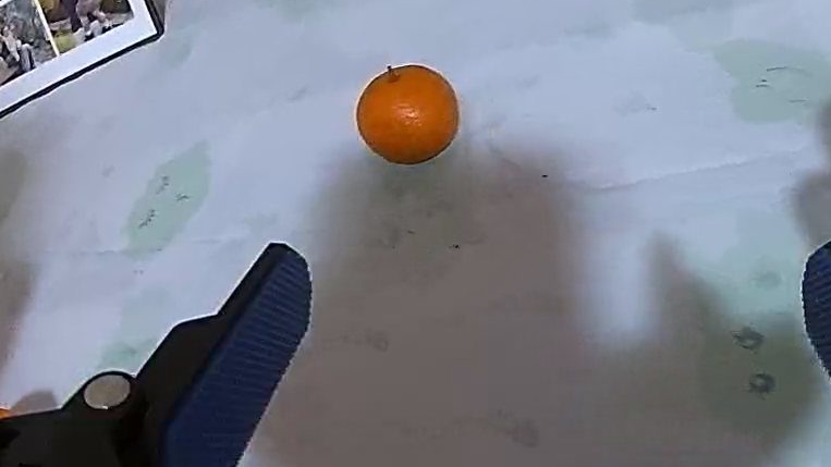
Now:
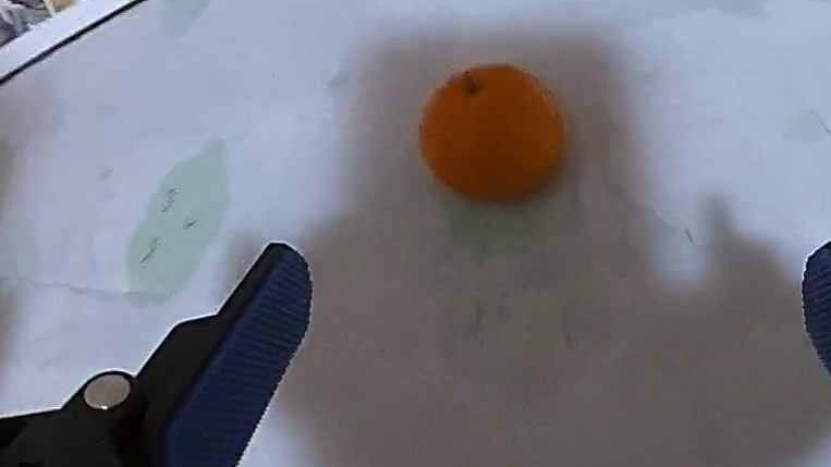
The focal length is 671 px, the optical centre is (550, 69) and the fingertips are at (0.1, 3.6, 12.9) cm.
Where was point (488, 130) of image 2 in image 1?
[404, 107]
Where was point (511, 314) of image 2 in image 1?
[416, 231]
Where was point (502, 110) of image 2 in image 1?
[415, 93]
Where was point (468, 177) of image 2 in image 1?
[388, 143]
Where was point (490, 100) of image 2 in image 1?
[406, 86]
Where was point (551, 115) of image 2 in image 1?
[450, 97]
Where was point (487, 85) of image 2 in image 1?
[404, 76]
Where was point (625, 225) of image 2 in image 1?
[501, 174]
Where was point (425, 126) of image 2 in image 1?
[359, 108]
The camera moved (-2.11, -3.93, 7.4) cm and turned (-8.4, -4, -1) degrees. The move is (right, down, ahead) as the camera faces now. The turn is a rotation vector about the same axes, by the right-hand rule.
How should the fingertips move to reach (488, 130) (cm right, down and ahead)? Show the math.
Match in image 1: (404, 107)
Lens distortion: small
Corrected for the turn = (404, 107) rotated by (8.4, 4, 1) degrees = (452, 6)
Shift in y = 6 - 130 = -124 px
Pixels from centre = 6 - 69 = -63 px
Depth = (focal length * move down - pixels from centre * move ahead) / shift = (671 * (-3.93) - (-63) * 7.4) / (-124) = (-2637.03 - (-466.2)) / (-124) = -2170.83 / (-124) = 17.5 cm
Right of the camera = (x - centre x) * depth / focal length = (488 - 550) * 17.5 / 671 = -1.6 cm
Down from the camera = (y - centre y) * depth / focal length = (130 - 69) * 17.5 / 671 = 1.6 cm
From the fingertips = (right, down, depth) - fingertips = (-1.6, 1.6, 17.5) - (0.1, 3.6, 12.9) = (-1.7, -2.0, 4.6) cm
Between the fingers? no
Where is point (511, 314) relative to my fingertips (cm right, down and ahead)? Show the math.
Match in image 1: (416, 231)
Lens distortion: small
Corrected for the turn = (416, 231) rotated by (8.4, 4, 1) degrees = (465, 127)
Shift in y = 127 - 314 = -187 px
Pixels from centre = 127 - 69 = 58 px
Depth = (focal length * move down - pixels from centre * move ahead) / shift = (671 * (-3.93) - 58 * 7.4) / (-187) = (-2637.03 - 429.2) / (-187) = -3066.23 / (-187) = 16.4 cm
Right of the camera: about -1.0 cm
Down from the camera: about 6.3 cm
From the fingertips = (right, down, depth) - fingertips = (-1.0, 6.3, 16.4) - (0.1, 3.6, 12.9) = (-1.1, 2.7, 3.5) cm
Between the fingers? no
